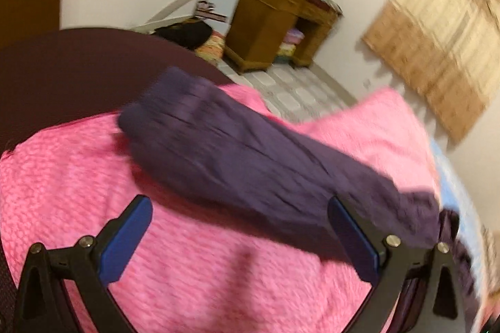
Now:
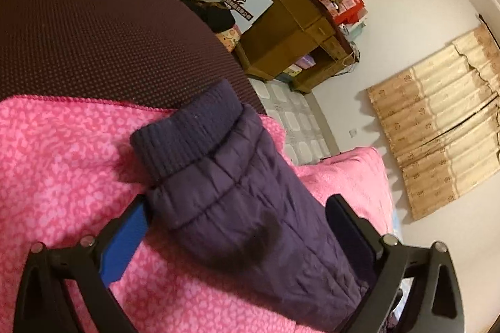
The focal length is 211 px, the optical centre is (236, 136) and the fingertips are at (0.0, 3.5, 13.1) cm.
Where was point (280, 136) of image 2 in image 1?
[248, 94]
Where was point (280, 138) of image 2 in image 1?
[248, 95]
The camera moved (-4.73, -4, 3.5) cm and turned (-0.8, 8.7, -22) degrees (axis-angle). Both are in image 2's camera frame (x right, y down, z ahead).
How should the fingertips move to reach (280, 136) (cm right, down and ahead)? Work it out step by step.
Match in image 1: (248, 94)
Lens distortion: small
Corrected for the turn = (248, 94) rotated by (0.8, -8.7, 22) degrees = (232, 93)
Parallax in x = 232 - 280 = -48 px
Pixels from centre = 232 - 236 = -4 px
Depth = (focal length * move right - pixels from centre * move ahead) / parallax = (211 * (-4.73) - (-4) * 3.5) / (-48) = (-998.03 - (-14)) / (-48) = -984.03 / (-48) = 20.5 cm
Right of the camera = (x - centre x) * depth / focal length = (280 - 236) * 20.5 / 211 = 4.3 cm
Down from the camera = (y - centre y) * depth / focal length = (136 - 136) * 20.5 / 211 = 0.0 cm
From the fingertips = (right, down, depth) - fingertips = (4.3, 0.0, 20.5) - (0.0, 3.5, 13.1) = (4.3, -3.5, 7.4) cm
Between the fingers? no
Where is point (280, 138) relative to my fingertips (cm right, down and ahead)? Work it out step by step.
Match in image 1: (248, 95)
Lens distortion: small
Corrected for the turn = (248, 95) rotated by (0.8, -8.7, 22) degrees = (232, 94)
Parallax in x = 232 - 280 = -48 px
Pixels from centre = 232 - 236 = -4 px
Depth = (focal length * move right - pixels from centre * move ahead) / parallax = (211 * (-4.73) - (-4) * 3.5) / (-48) = (-998.03 - (-14)) / (-48) = -984.03 / (-48) = 20.5 cm
Right of the camera = (x - centre x) * depth / focal length = (280 - 236) * 20.5 / 211 = 4.3 cm
Down from the camera = (y - centre y) * depth / focal length = (138 - 136) * 20.5 / 211 = 0.2 cm
From the fingertips = (right, down, depth) - fingertips = (4.3, 0.2, 20.5) - (0.0, 3.5, 13.1) = (4.3, -3.3, 7.4) cm
Between the fingers? no
